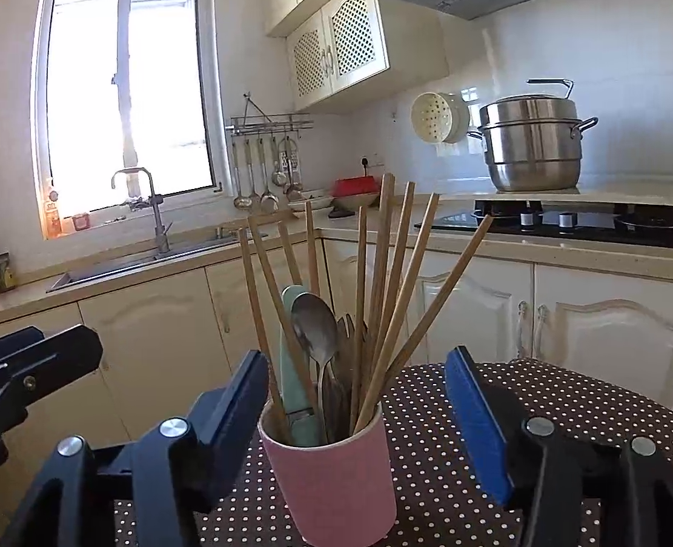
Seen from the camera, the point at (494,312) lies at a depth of 773 mm.
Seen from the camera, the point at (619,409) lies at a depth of 273 mm.
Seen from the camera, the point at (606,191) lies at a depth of 632 mm.
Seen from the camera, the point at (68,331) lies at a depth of 113 mm.
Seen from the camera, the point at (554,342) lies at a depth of 652 mm.
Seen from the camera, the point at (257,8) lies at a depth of 1580 mm.
